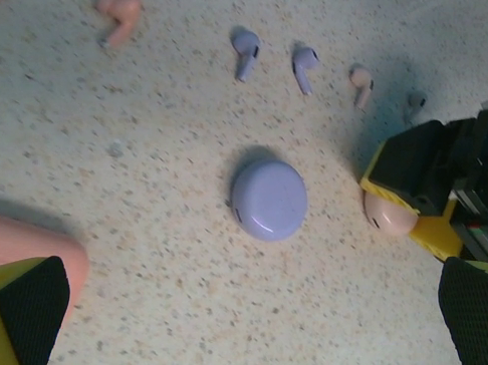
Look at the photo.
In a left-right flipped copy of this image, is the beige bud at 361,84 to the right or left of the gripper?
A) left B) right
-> A)
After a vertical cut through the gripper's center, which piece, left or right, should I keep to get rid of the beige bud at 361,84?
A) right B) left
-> B)
